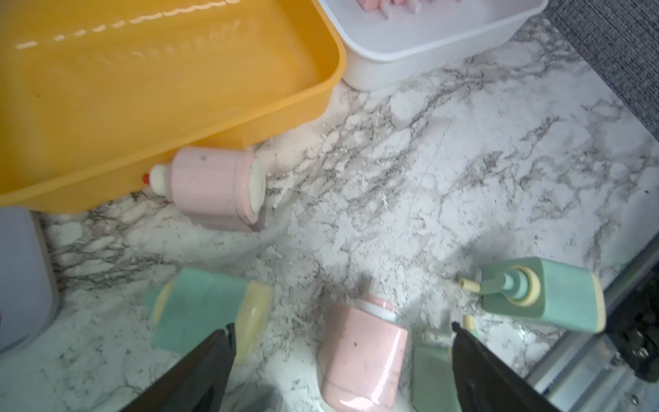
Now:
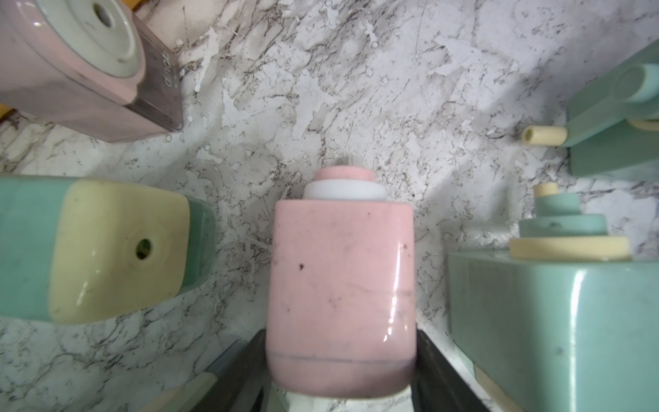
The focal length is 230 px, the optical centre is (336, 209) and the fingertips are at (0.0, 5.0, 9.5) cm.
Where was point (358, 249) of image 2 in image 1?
[381, 344]
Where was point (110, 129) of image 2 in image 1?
[221, 227]
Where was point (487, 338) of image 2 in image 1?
[433, 403]
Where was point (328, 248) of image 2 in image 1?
[369, 339]
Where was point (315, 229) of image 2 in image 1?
[365, 328]
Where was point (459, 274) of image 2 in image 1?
[421, 363]
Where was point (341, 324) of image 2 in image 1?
[366, 379]
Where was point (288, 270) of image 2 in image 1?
[348, 344]
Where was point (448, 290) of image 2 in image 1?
[413, 371]
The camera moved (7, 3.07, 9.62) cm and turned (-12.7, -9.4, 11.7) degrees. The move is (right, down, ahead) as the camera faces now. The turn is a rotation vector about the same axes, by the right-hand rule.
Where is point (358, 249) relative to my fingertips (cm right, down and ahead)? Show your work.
Match in image 1: (381, 344)
Lens distortion: small
With the camera's turn undone = (381, 344) rotated by (12.7, 9.4, -11.7) degrees = (436, 273)
Shift in x = 436 - 358 = 78 px
Pixels from centre = 436 - 336 = 100 px
Depth = (focal length · move right - pixels from centre · move ahead) / shift = (230 · 7 - 100 · 9.62) / 78 = (1610 - 962) / 78 = 648 / 78 = 8.3 cm
Right of the camera = (x - centre x) · depth / focal length = (358 - 336) · 8.3 / 230 = 0.8 cm
Down from the camera = (y - centre y) · depth / focal length = (249 - 209) · 8.3 / 230 = 1.4 cm
From the fingertips = (right, down, depth) - fingertips = (0.8, 1.4, 8.3) - (0.0, 5.0, 9.5) = (0.8, -3.6, -1.2) cm
Between the fingers? no
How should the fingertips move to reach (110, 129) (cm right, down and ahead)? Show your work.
Match in image 1: (221, 227)
Lens distortion: small
With the camera's turn undone = (221, 227) rotated by (12.7, 9.4, -11.7) degrees = (266, 194)
Shift in x = 266 - 110 = 156 px
Pixels from centre = 266 - 336 = -70 px
Depth = (focal length · move right - pixels from centre · move ahead) / shift = (230 · 7 - (-70) · 9.62) / 156 = (1610 - (-673.4)) / 156 = 2283.4 / 156 = 14.6 cm
Right of the camera ≈ -14.4 cm
Down from the camera ≈ -4.8 cm
From the fingertips = (right, down, depth) - fingertips = (-14.4, -4.8, 14.6) - (0.0, 5.0, 9.5) = (-14.4, -9.8, 5.1) cm
Between the fingers? no
